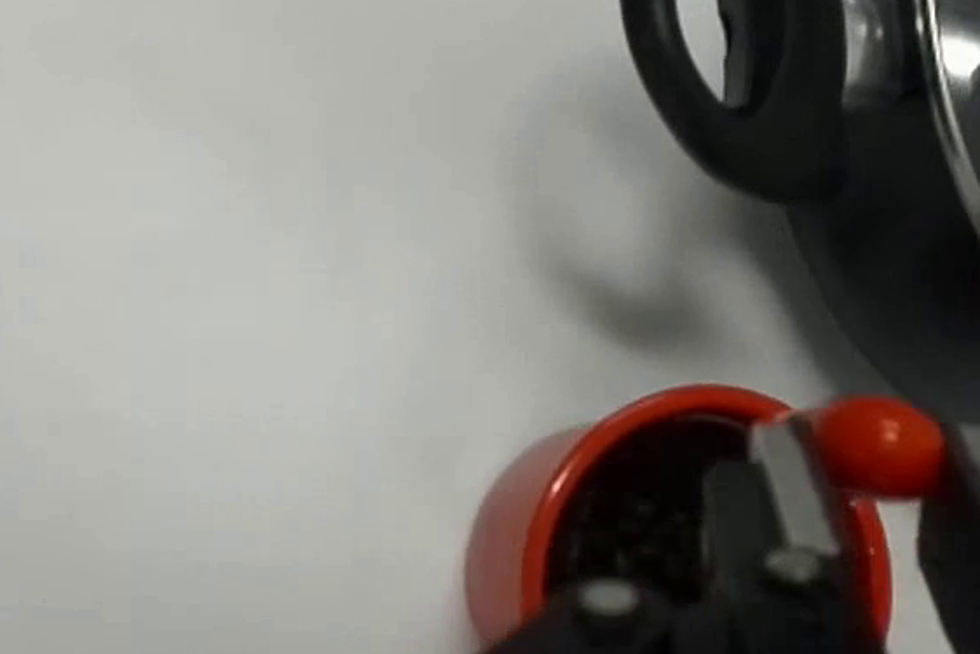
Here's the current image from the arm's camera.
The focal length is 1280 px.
What's the grasp width for the red handle at pixel [879, 447] in centimetres?
1.6 cm
